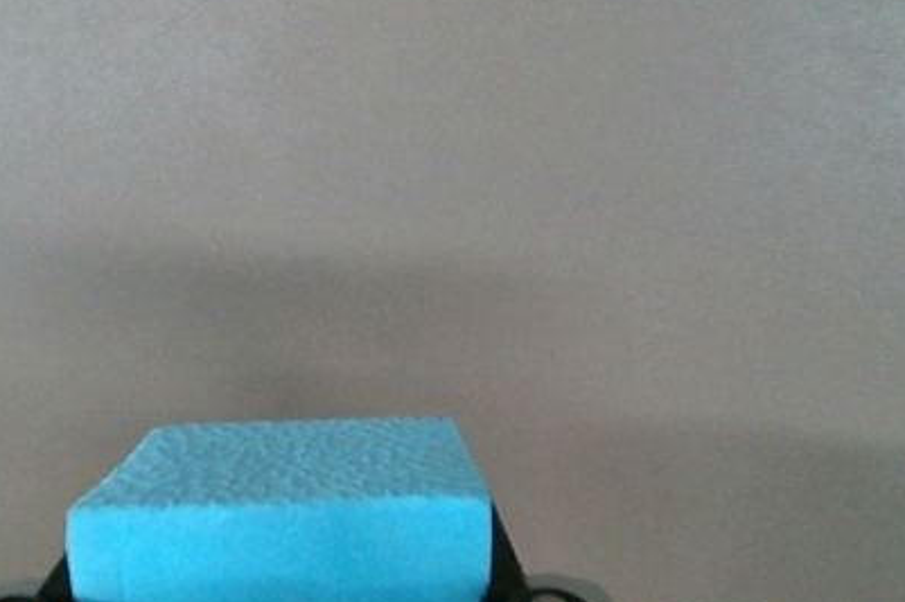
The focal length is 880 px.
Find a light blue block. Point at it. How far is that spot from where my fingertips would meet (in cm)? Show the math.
Where the fingertips would meet: pixel (300, 522), depth ≈ 16.4 cm
Light blue block: pixel (278, 578), depth ≈ 11.4 cm
Forward = object depth - fingertip depth = 11.4 - 16.4 = -5.0 cm
Right of the fingertips ≈ 0.0 cm
Down from the fingertips ≈ -1.1 cm
Total distance = √(forward² + right² + down²) = √((-5.0)² + 0.0² + (-1.1)²) = 5.1 cm
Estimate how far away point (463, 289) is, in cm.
30.5
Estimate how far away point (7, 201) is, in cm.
36.4
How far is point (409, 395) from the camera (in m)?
0.311
